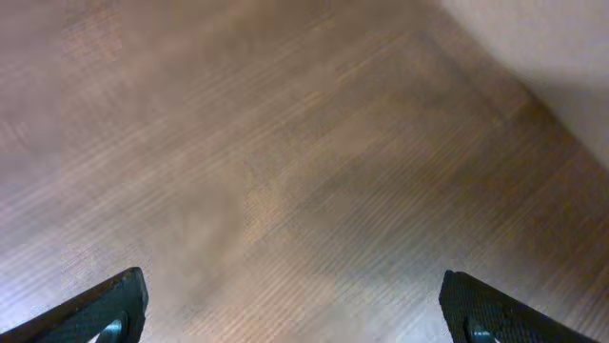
Operator: What's the z-distance of pixel (x=155, y=159) from the camera?
Robot: 200mm
Operator: Along the viewing direction, how far away is pixel (x=211, y=73)?
Robot: 223mm
Operator: If you measured straight from pixel (x=541, y=270) to pixel (x=154, y=199) with a ruler, what would you get?
Robot: 267mm
Operator: So how far is pixel (x=211, y=73) from pixel (x=208, y=228)?
Robot: 110mm
Operator: Estimate the distance between the camera and pixel (x=67, y=43).
Robot: 214mm
Operator: How far does the camera sit from pixel (x=325, y=252)?
Robot: 198mm
Operator: Estimate depth: pixel (x=541, y=270).
Robot: 214mm
